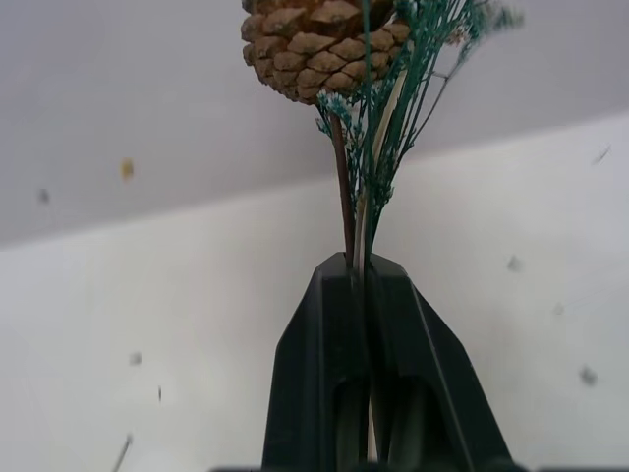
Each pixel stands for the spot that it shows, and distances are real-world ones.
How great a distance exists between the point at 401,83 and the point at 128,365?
0.565 feet

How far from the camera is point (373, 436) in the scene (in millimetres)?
72

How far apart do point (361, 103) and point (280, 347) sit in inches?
2.40

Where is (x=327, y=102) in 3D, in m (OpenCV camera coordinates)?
(0.003, -0.034, 0.096)

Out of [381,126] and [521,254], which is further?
[521,254]

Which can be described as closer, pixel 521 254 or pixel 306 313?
pixel 306 313

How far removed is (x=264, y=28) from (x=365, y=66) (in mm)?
27

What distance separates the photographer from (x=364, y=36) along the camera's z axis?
0.298 ft

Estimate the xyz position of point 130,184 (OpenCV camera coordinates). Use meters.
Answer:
(-0.108, -0.031, 0.226)

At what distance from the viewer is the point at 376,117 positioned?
0.303ft

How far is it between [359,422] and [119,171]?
8.52 inches

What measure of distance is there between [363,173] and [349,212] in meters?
0.010

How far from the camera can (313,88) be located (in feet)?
0.317

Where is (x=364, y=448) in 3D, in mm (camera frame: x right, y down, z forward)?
(9, 37, 66)

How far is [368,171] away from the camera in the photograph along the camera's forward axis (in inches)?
3.66

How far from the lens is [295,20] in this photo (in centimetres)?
9.2

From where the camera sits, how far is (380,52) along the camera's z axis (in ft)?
0.298

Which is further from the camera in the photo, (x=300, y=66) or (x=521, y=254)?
(x=521, y=254)

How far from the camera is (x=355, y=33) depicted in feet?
0.299

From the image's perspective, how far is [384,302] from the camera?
74 mm

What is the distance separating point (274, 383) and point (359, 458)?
2.0 centimetres
